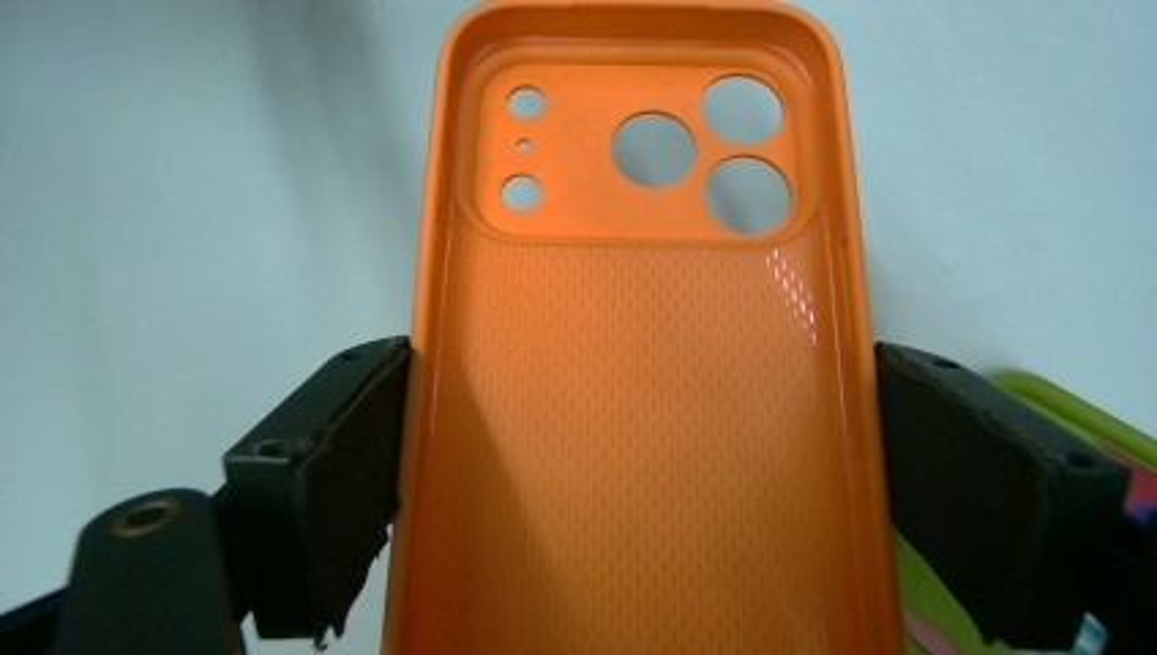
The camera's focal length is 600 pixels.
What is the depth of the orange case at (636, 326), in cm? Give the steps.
Physical span: about 6.6 cm
Opposite edges: (414, 327), (867, 325)
Span in pixels = sqrt((867 - 414)^2 + (327 - 325)^2) = 453 px
Distance = focal length * physical span / span in pixels = 600 * 6.6 / 453 = 8.7 cm
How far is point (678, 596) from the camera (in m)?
0.083
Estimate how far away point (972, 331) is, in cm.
15.8
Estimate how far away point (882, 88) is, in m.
0.186
